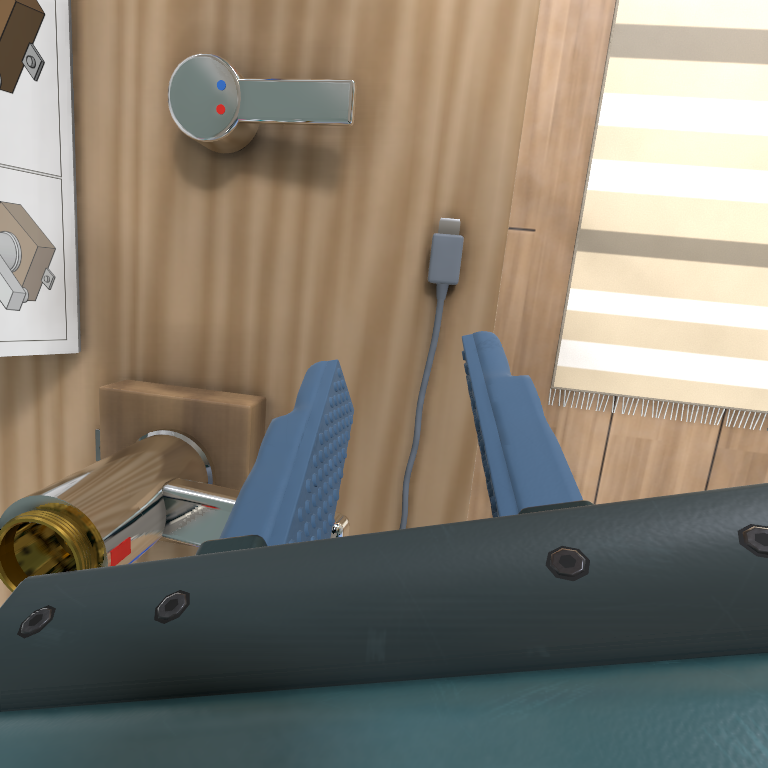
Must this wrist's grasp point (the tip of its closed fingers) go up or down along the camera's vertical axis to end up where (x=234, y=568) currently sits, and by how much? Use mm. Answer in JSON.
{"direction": "down", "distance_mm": 29}

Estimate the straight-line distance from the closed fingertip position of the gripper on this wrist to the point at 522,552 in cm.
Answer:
9.7

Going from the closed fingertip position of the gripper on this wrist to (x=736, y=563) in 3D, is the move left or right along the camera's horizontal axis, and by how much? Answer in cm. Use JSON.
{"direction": "right", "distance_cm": 3.1}

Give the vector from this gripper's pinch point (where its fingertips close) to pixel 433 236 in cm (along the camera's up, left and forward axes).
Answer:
(8.2, -2.2, 12.7)

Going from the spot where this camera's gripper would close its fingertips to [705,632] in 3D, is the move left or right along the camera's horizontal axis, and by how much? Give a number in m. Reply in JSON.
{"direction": "right", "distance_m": 0.024}

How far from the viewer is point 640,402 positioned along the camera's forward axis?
44.22 inches

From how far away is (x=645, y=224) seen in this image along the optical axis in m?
1.05

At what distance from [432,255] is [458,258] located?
15 mm

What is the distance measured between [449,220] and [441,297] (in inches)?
1.72

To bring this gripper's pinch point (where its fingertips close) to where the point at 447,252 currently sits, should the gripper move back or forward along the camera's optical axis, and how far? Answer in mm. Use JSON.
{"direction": "forward", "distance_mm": 127}

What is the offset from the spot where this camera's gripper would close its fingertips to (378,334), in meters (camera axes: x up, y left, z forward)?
(0.028, 0.010, 0.151)

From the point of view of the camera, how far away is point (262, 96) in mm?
260

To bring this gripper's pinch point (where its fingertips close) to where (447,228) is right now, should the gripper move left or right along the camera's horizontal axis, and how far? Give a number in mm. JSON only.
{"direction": "right", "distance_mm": 30}

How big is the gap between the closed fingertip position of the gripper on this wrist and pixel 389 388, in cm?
15.6

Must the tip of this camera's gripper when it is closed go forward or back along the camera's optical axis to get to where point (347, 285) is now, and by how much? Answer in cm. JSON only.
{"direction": "forward", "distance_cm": 14.7}

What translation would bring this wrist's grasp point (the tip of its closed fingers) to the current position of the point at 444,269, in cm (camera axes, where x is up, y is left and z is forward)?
(6.3, -2.8, 12.9)

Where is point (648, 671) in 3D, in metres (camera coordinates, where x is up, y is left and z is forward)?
(-0.027, -0.024, 0.045)

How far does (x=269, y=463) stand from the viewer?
109 mm

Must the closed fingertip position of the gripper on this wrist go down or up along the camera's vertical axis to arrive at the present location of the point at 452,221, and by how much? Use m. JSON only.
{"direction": "up", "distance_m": 0.090}

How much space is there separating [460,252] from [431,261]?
0.056ft
